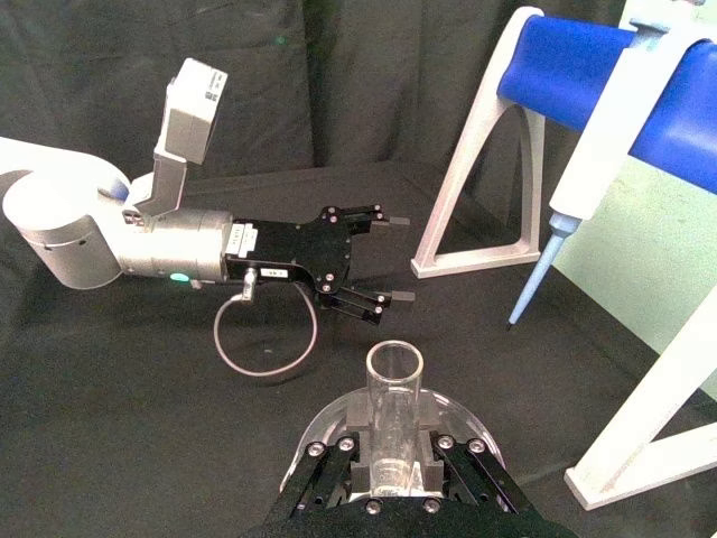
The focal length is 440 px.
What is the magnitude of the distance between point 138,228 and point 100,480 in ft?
0.590

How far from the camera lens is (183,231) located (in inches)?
12.89

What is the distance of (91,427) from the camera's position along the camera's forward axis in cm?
34.0

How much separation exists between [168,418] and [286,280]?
0.144 metres

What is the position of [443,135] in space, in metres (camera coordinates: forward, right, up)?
(0.787, 0.152, 0.241)

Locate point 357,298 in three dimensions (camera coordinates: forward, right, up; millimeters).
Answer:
(343, 0, -22)

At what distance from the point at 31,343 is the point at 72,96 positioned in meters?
0.393

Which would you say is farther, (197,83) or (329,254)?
(329,254)

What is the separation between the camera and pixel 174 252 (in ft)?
1.072

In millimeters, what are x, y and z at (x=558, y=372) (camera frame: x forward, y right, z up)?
(408, 186, -95)

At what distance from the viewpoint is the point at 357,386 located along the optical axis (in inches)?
15.05

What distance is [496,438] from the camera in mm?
354

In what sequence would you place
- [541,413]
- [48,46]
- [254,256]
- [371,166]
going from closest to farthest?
[254,256] → [541,413] → [48,46] → [371,166]

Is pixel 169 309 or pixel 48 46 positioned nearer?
pixel 169 309

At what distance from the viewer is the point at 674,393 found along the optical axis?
0.246 m

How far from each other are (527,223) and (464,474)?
443 millimetres

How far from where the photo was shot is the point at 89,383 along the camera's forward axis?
0.374 m

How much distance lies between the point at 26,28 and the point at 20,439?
52.8cm

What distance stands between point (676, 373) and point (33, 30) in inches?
30.50

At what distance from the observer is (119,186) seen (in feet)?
1.178

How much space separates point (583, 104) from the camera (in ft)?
1.052

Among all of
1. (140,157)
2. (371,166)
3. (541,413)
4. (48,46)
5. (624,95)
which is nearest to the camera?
(624,95)

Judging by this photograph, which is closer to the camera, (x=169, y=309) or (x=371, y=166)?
(x=169, y=309)
